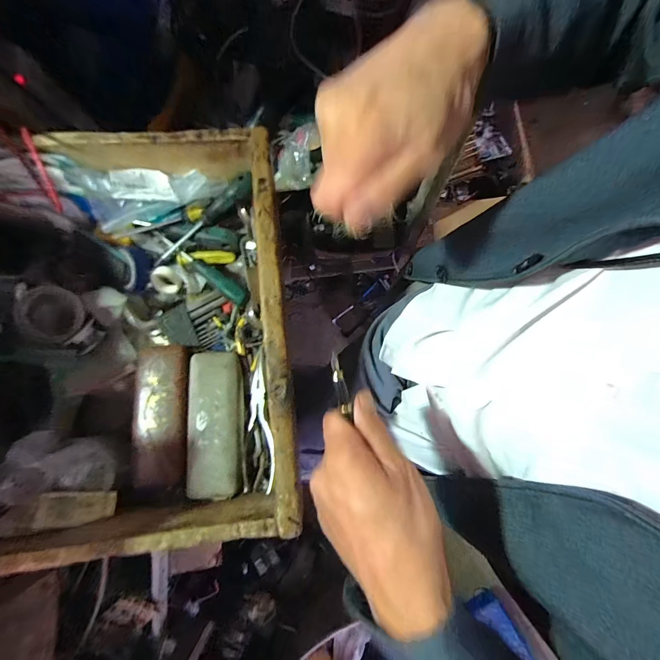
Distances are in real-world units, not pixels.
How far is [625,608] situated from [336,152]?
11.53 inches

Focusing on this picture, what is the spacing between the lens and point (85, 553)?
0.27 metres

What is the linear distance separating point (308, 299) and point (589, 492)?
906 millimetres

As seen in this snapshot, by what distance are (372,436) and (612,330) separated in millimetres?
165

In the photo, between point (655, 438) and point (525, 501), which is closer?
point (655, 438)

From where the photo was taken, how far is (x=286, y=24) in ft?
1.79

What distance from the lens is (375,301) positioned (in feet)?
3.40

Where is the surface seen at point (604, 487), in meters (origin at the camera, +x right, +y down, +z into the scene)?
(0.165, 0.095, 0.195)

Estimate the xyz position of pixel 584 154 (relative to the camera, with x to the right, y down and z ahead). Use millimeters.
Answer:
(164, -113, 207)

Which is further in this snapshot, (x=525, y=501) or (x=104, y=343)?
(x=104, y=343)

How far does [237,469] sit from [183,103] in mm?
638

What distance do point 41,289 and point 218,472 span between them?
276 mm

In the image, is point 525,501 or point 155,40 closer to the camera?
point 525,501

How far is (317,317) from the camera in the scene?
1061mm

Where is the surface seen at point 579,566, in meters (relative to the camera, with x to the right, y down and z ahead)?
(0.151, 0.143, 0.196)

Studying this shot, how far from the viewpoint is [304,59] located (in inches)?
21.48

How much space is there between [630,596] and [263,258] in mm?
339

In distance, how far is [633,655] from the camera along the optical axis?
16.2cm

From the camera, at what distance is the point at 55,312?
35.9 centimetres

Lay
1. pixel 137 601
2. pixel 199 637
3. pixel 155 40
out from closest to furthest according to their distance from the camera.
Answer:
pixel 155 40 < pixel 137 601 < pixel 199 637

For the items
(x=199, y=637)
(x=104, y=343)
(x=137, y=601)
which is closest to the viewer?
(x=104, y=343)

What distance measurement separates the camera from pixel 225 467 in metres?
0.33

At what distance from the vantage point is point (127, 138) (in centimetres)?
32.4
